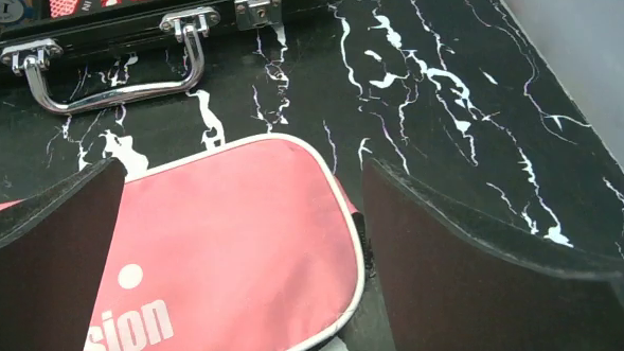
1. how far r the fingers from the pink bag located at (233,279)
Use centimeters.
approx. 6 cm
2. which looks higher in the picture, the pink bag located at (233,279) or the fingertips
the fingertips
